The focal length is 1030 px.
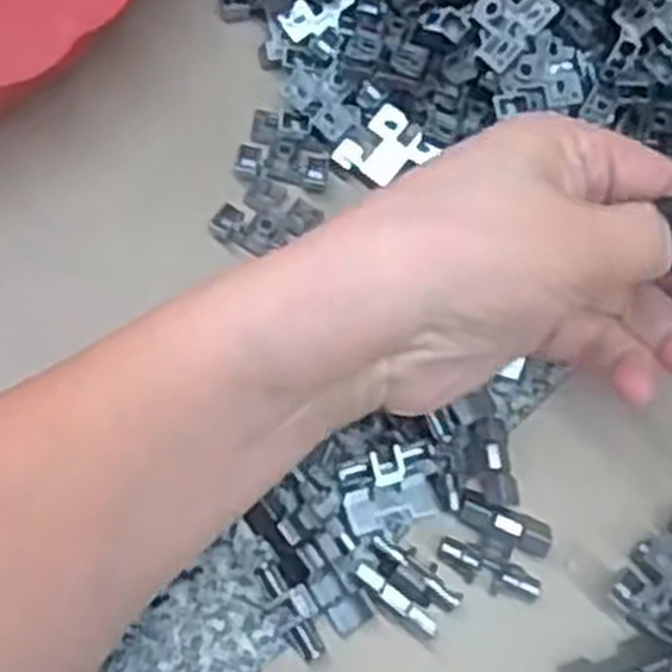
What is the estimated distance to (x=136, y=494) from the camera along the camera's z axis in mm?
261

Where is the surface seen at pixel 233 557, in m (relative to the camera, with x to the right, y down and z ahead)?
(-0.033, 0.068, 0.324)

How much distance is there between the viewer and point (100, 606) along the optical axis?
10.82 inches

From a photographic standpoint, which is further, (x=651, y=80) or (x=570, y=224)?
(x=651, y=80)

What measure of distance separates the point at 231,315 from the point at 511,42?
16.0 centimetres

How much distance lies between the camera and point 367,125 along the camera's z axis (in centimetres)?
36.8

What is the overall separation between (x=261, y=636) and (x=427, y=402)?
0.093 m

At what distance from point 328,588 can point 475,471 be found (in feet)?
0.193

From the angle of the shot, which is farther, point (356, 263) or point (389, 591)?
point (389, 591)

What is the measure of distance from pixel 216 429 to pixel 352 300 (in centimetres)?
4.7

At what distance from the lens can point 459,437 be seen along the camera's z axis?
1.107 ft

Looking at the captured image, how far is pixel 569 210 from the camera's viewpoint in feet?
0.856

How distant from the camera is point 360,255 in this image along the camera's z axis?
0.249 m

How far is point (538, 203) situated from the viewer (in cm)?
25.9

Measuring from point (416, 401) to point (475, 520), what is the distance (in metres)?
0.065

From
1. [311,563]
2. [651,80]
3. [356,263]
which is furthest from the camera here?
[651,80]

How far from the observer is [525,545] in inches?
12.92

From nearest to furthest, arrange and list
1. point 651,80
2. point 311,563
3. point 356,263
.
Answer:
point 356,263
point 311,563
point 651,80

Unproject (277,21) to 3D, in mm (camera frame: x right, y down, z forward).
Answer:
(-22, -117, 377)

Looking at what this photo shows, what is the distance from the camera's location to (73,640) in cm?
27.9

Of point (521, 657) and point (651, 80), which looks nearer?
point (521, 657)

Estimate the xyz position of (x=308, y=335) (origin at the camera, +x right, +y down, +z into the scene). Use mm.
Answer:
(-7, 0, 252)

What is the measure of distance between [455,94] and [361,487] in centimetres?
14.3
